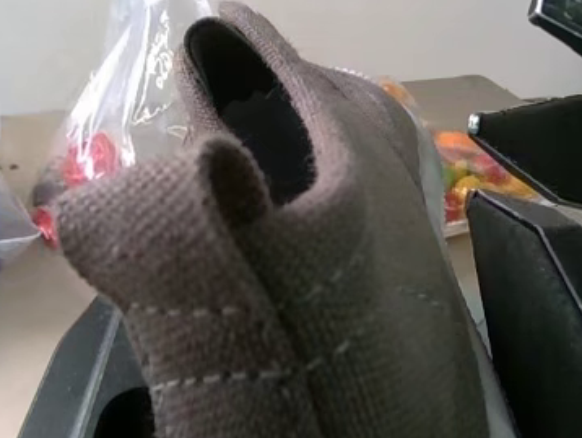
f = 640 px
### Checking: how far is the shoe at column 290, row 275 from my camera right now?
The shoe at column 290, row 275 appears at a camera distance of 5.7 centimetres.

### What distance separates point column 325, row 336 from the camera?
The camera is separated from point column 325, row 336 by 5.8 centimetres.

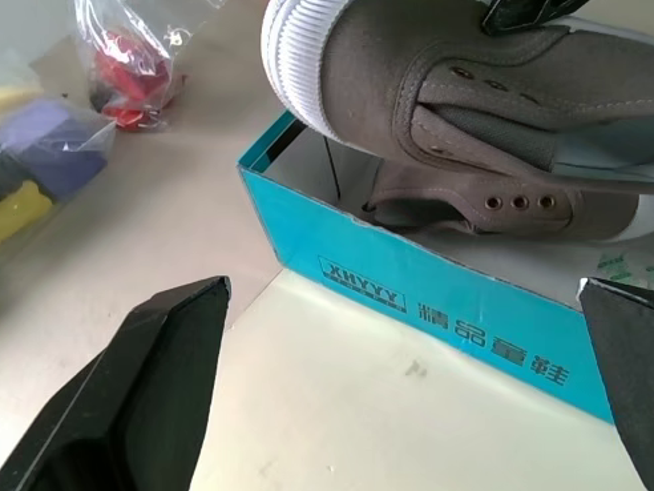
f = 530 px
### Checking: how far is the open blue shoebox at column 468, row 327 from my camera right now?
The open blue shoebox at column 468, row 327 appears at a camera distance of 25.4 centimetres.

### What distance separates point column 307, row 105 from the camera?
The camera is separated from point column 307, row 105 by 19.8 centimetres.

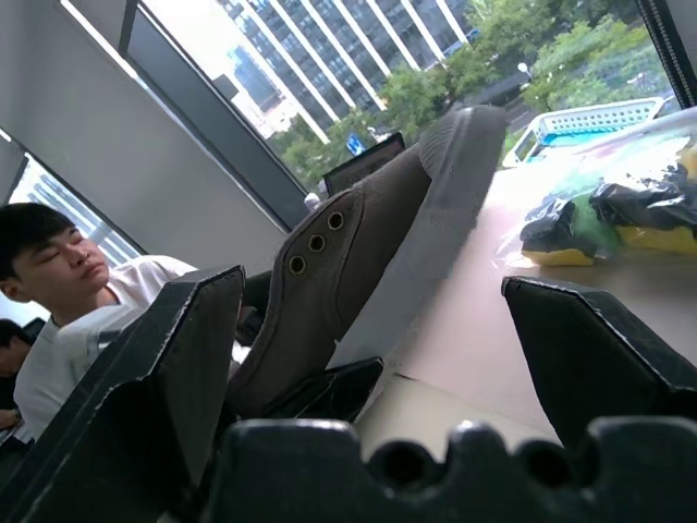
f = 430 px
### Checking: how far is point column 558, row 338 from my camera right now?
Point column 558, row 338 appears at a camera distance of 8.1 centimetres.

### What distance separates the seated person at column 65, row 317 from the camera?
The camera is separated from the seated person at column 65, row 317 by 90.8 centimetres.

